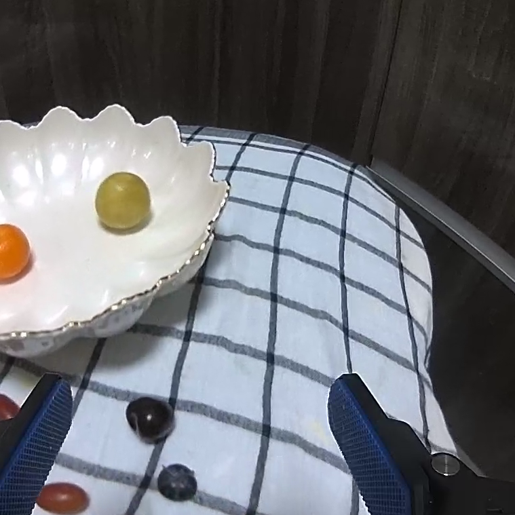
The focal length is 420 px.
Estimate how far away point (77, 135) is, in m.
0.40
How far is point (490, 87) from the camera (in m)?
0.35
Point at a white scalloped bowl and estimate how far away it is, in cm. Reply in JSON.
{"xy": [90, 281], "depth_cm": 31.1}
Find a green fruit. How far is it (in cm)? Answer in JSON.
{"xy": [120, 195], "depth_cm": 32.9}
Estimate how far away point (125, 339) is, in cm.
28.3
